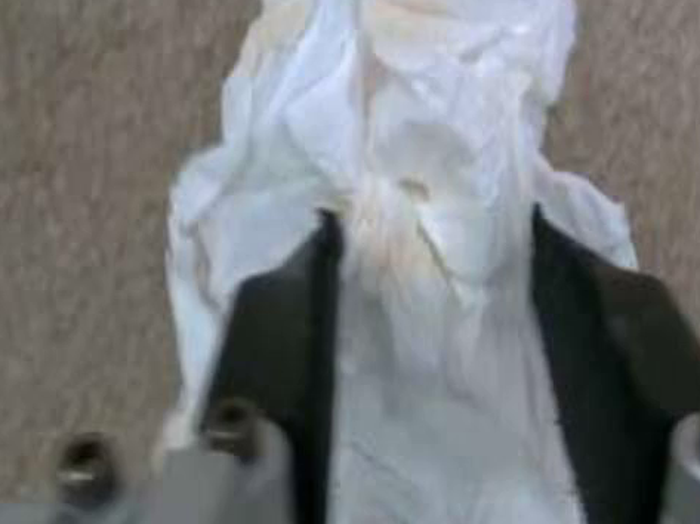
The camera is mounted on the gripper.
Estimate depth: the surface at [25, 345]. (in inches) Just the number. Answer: 5.6
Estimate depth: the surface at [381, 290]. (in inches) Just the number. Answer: 4.7
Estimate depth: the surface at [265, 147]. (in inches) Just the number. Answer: 5.0
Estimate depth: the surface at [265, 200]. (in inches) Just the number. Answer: 5.0
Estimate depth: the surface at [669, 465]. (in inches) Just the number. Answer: 3.1
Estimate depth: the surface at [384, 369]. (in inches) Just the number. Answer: 4.7
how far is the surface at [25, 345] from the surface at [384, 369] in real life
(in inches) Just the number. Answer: 2.9
